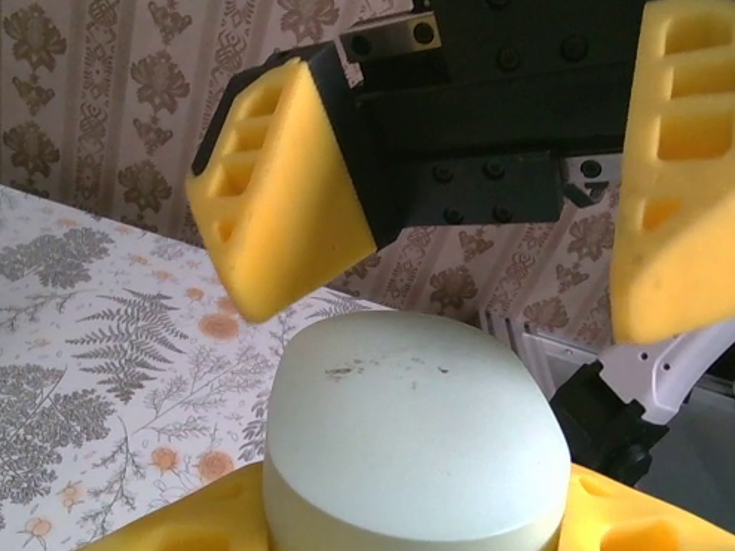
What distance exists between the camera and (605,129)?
14.9cm

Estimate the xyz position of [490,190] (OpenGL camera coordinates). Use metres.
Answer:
(0.036, 0.025, -0.170)

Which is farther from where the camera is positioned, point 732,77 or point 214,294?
point 214,294

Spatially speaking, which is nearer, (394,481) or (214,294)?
(394,481)

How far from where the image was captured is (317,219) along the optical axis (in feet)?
0.48

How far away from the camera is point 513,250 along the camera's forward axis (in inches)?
29.81

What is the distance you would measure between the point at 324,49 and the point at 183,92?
1.946 ft

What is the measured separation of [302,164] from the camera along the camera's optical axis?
0.466 ft

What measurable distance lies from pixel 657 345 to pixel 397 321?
1.346ft

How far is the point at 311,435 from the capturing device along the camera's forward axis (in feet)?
0.22

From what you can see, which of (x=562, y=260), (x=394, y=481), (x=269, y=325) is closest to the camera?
(x=394, y=481)

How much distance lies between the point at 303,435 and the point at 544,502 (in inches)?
1.12

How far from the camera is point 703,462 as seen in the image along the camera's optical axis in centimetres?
67.1

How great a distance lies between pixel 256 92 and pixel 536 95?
0.237 feet

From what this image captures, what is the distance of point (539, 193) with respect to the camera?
6.44 inches

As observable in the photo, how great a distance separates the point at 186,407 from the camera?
1.647ft

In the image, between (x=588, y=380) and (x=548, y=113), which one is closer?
(x=548, y=113)

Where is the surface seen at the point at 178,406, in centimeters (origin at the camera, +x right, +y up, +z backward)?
(-16.1, -11.2, -50.1)

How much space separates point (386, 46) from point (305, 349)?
0.11 metres

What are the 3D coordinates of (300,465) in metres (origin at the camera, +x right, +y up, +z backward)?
(-0.007, -0.021, -0.065)

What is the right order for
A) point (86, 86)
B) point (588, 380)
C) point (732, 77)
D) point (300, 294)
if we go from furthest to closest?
point (86, 86), point (588, 380), point (300, 294), point (732, 77)

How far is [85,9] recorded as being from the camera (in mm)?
653

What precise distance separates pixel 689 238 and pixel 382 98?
0.355 ft
